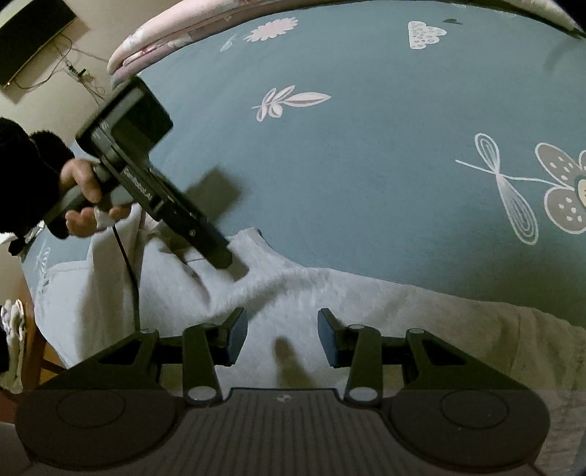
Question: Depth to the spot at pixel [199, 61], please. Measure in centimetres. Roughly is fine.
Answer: 59

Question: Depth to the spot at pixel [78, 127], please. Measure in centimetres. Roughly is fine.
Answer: 136

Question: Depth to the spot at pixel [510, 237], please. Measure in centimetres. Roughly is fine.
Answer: 16

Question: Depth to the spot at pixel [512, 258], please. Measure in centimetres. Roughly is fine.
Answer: 16

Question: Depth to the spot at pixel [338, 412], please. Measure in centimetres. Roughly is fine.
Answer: 5

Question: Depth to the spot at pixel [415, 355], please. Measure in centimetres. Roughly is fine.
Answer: 7

